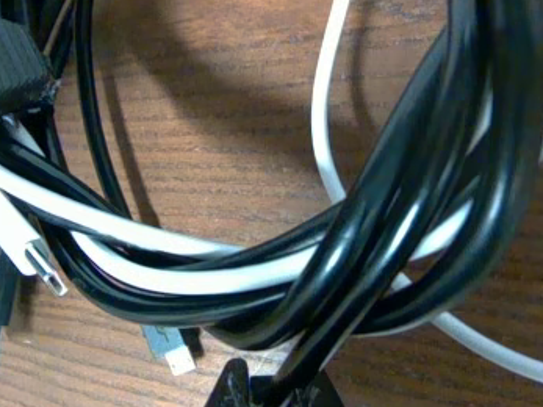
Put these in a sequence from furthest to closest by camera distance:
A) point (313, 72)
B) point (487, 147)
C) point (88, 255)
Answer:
point (313, 72) → point (88, 255) → point (487, 147)

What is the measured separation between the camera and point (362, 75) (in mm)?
112

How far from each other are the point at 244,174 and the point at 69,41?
0.212 ft

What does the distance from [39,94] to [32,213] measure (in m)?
0.02

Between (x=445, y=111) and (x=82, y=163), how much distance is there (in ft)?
0.34

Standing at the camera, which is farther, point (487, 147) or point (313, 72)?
point (313, 72)

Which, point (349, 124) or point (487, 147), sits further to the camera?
point (349, 124)

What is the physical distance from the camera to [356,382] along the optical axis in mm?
109

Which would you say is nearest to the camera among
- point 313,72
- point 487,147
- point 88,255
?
point 487,147

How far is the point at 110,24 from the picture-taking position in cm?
14.2

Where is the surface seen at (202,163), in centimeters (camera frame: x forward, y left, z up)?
(12.7, 1.7, 1.0)

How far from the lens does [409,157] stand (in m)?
0.08

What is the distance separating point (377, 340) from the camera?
10.8 centimetres

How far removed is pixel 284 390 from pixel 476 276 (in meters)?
0.04

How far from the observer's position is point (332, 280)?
0.08m

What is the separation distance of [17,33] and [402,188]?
7.7 cm

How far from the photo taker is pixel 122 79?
0.456 feet

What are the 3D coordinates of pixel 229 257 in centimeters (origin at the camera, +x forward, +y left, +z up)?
(9.1, 0.8, -1.0)

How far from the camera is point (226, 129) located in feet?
0.41

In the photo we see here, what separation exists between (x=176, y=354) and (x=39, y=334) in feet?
0.17

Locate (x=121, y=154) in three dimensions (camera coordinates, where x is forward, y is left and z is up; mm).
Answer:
(138, 41, 13)

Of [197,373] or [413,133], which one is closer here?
[413,133]

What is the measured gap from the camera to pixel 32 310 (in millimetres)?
150
